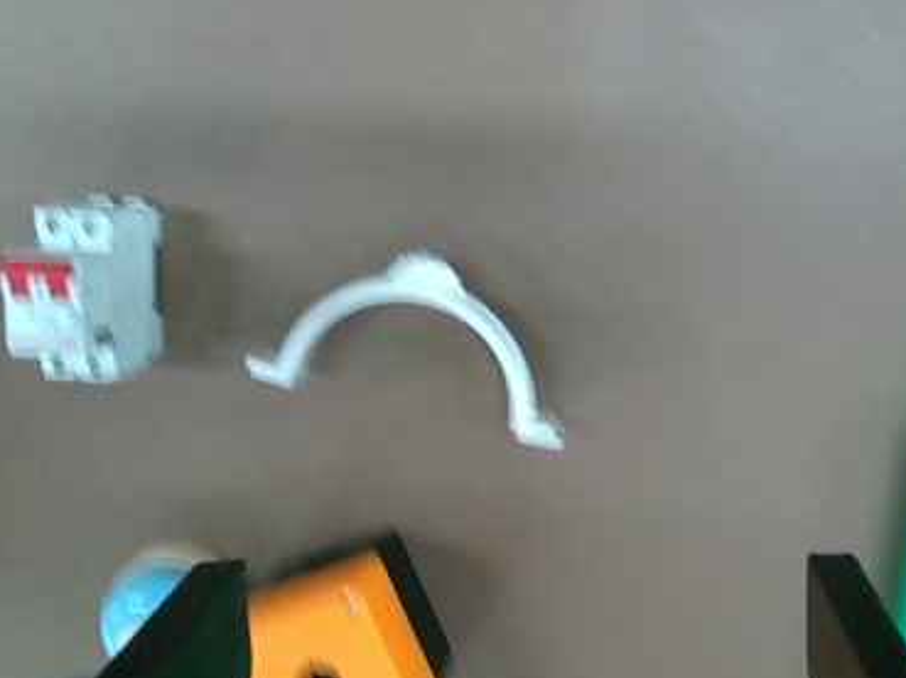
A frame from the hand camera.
(1) Would a robot that believes the large white curved clip at (418,278) is further left than the circuit breaker at (79,296) in this view be mistaken?
Solution: yes
(2) If the gripper moves left in the camera's view, relative to the large white curved clip at (418,278) is it heading away from it or toward it?
Solution: toward it
(3) If only the left half of the picture were kept, would the circuit breaker at (79,296) be cropped out?
Solution: no
